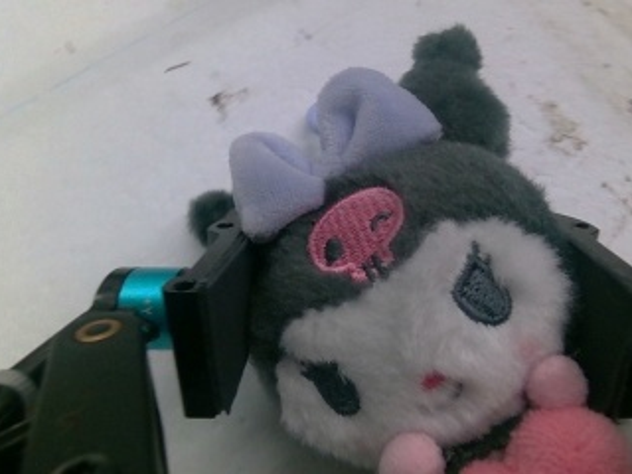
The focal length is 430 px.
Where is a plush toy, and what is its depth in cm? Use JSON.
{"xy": [409, 307], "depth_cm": 7.7}
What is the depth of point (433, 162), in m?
0.084
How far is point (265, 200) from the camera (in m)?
0.088
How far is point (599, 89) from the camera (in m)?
0.153
